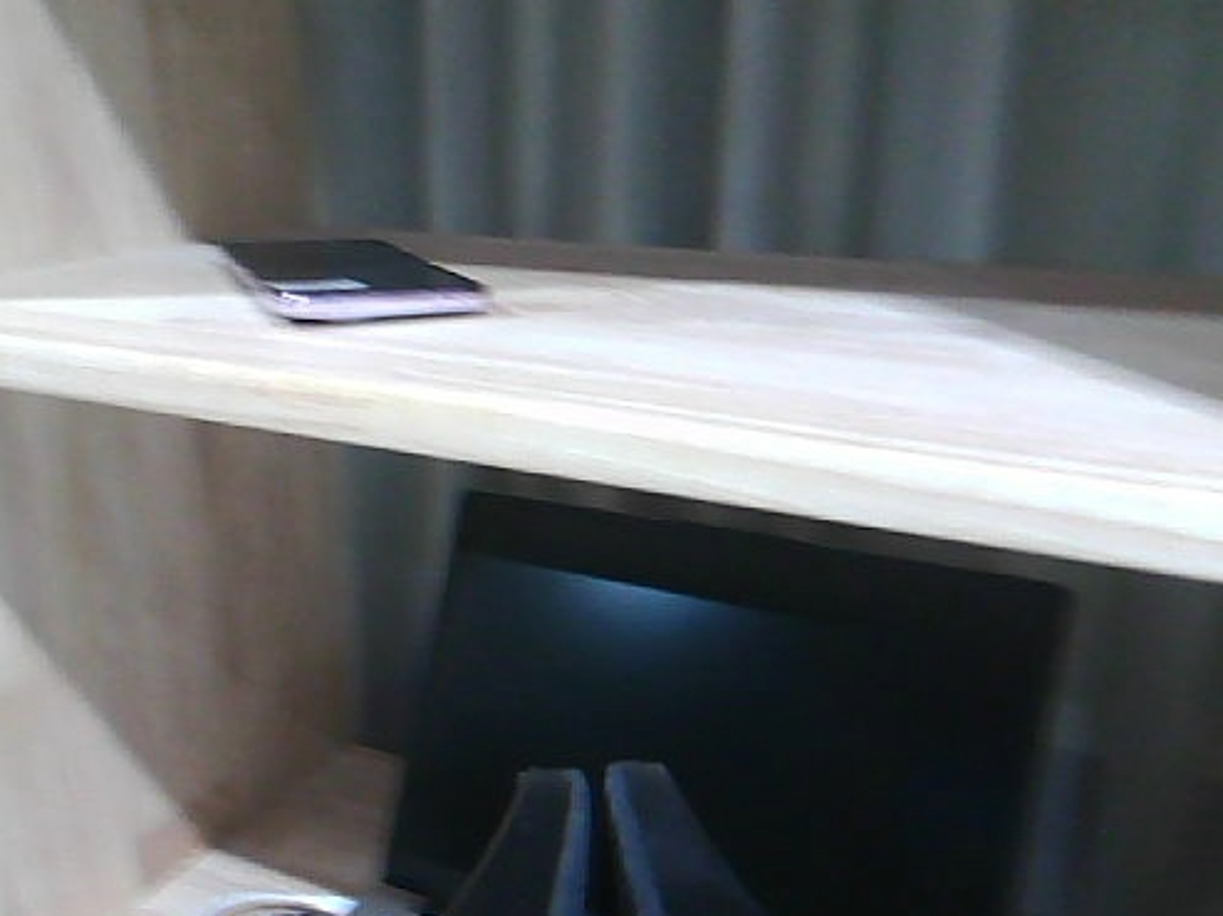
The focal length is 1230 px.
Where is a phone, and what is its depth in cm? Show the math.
Pixel: (303, 280)
Endpoints: (241, 280), (474, 280)
Apparent size = 474 - 241 = 233 px
Real size ≈ 8.9 cm
Distance from the camera = focal length * real size / apparent size = 1230 * 8.9 / 233 = 47.0 cm
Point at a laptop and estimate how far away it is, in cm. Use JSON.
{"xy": [865, 684], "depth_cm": 54.8}
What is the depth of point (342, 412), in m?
0.34
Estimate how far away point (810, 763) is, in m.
0.56
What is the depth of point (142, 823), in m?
0.64
